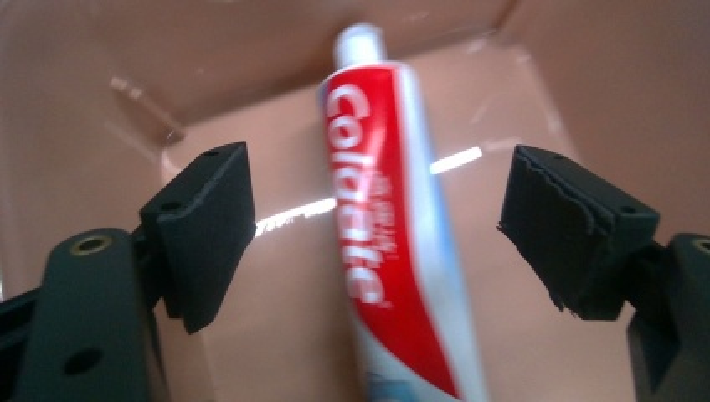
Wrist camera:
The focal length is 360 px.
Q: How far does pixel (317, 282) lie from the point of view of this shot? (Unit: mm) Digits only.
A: 154
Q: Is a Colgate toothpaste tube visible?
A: Yes
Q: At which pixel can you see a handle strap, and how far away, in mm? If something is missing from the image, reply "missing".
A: missing
